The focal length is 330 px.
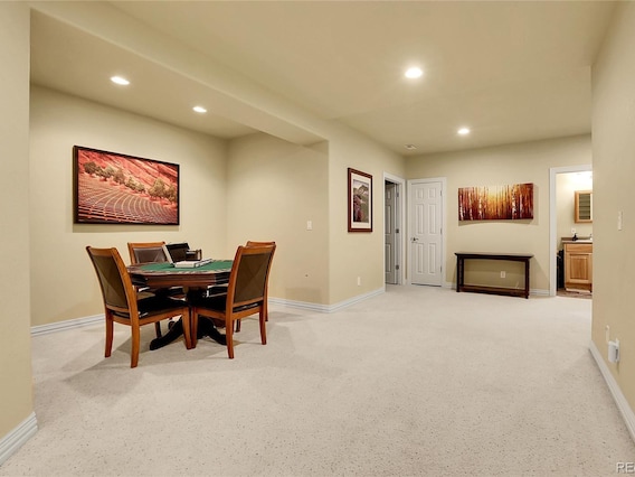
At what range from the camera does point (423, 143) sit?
17.6 ft

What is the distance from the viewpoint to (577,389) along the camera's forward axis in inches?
79.7

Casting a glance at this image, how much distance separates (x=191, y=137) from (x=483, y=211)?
4.78m

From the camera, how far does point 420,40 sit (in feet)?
7.93

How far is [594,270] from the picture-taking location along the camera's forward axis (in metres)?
2.56

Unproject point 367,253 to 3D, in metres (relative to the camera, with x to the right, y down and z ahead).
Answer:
(0.78, 0.23, 5.05)

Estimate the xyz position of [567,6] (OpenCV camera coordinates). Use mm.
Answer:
(1567, -1451, 1999)

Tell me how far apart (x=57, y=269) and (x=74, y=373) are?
61.1 inches

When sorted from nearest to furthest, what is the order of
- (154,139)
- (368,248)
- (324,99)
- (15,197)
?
(15,197)
(324,99)
(154,139)
(368,248)

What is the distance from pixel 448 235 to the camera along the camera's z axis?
5.89 metres

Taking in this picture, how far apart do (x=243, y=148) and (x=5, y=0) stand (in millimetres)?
3474

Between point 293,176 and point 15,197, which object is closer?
point 15,197

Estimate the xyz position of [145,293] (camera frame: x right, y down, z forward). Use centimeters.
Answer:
(-167, 54, 329)

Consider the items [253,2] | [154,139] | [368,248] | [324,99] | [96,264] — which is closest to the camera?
[253,2]

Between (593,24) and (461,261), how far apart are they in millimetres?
3835

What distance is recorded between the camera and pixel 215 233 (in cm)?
506

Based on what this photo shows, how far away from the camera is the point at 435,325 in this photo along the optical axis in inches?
139

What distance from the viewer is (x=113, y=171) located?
3860 millimetres

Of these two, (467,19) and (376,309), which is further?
(376,309)

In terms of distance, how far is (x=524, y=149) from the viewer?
17.1 ft

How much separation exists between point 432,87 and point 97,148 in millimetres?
3612

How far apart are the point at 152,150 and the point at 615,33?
14.9 ft
